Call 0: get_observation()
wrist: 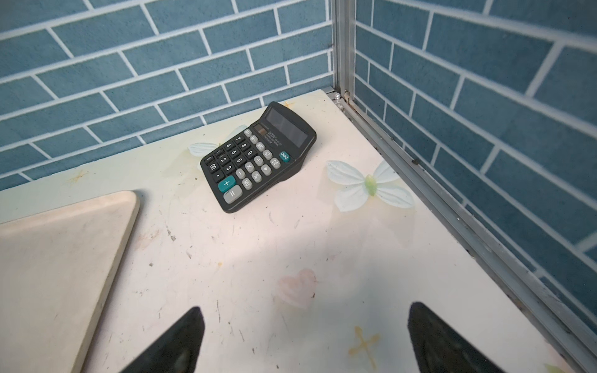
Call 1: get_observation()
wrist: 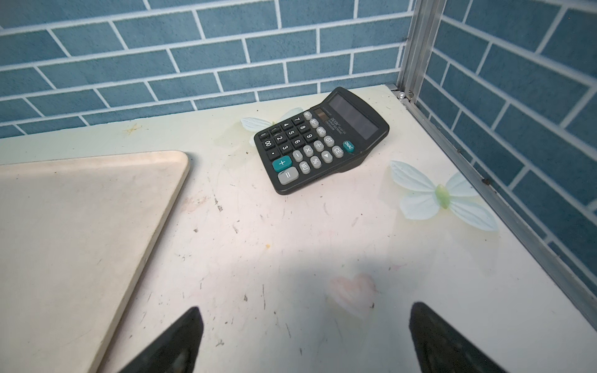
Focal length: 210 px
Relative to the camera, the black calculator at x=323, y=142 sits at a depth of 26.2 centimetres.
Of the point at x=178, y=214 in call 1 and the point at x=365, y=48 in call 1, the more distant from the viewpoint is the point at x=365, y=48 in call 1.
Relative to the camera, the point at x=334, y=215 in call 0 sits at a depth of 23.7 centimetres.
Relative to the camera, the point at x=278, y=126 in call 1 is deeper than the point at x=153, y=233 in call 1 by 9.5 centimetres.
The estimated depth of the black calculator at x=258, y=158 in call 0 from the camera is 28.0 centimetres.
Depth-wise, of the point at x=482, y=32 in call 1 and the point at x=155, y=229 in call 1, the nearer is the point at x=155, y=229 in call 1.
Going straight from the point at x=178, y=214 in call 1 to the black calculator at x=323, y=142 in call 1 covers 18.6 centimetres.
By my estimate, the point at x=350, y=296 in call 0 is 18.3 centimetres from the camera.
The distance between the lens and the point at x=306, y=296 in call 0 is 18.7 centimetres.
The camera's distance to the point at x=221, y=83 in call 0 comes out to 39.9 centimetres.
